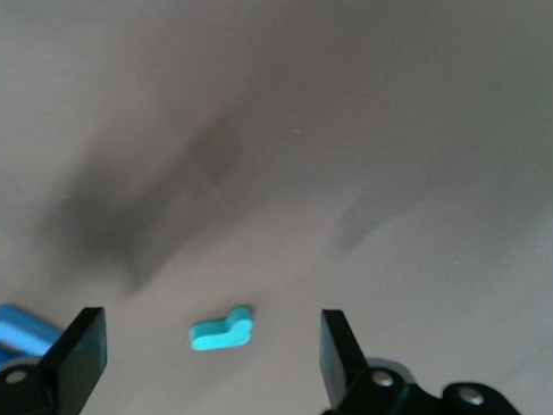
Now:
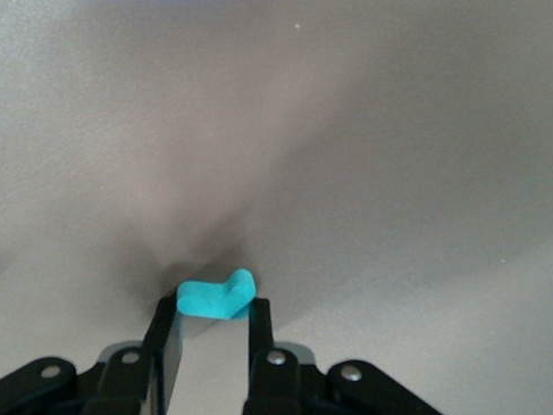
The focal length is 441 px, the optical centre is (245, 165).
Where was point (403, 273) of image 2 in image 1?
[383, 282]
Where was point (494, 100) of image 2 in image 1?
[448, 156]
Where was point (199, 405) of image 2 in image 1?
[233, 395]
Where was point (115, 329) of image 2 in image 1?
[165, 356]
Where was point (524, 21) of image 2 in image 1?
[468, 99]
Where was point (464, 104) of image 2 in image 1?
[426, 162]
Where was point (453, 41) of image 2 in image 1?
[416, 121]
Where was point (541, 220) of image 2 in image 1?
[485, 230]
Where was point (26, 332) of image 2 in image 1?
hidden
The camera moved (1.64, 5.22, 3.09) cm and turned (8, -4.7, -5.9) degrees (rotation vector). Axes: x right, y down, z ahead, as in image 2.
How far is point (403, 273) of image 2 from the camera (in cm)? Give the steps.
Same point in image 1: (383, 282)
Lens distortion: small
Without the rotation = (383, 282) rotated by (-8, 4.7, 5.9) degrees = (415, 373)
Disparity in y = 373 - 273 = 100 px
Pixels from centre = 373 - 165 = 208 px
Depth = (focal length · move down - pixels from centre · move ahead) / disparity = (441 · 5.22 - 208 · 3.09) / 100 = (2302.02 - 642.72) / 100 = 1659.3 / 100 = 16.6 cm
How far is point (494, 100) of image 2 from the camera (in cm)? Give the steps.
Same point in image 1: (448, 156)
Lens distortion: small
Without the rotation = (448, 156) rotated by (-8, 4.7, 5.9) degrees = (493, 243)
Disparity in y = 243 - 100 = 143 px
Pixels from centre = 243 - 165 = 78 px
Depth = (focal length · move down - pixels from centre · move ahead) / disparity = (441 · 5.22 - 78 · 3.09) / 143 = (2302.02 - 241.02) / 143 = 2061 / 143 = 14.4 cm
